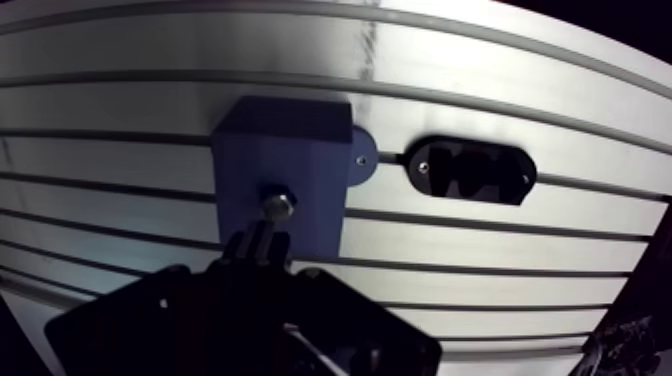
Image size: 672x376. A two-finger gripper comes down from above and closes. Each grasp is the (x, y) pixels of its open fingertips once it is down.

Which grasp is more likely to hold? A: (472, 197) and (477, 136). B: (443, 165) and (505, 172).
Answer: A

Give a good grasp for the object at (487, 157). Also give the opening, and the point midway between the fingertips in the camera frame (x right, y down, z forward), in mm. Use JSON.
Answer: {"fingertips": [[475, 210], [488, 121]], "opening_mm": 73, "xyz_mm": [109, -22, 263]}

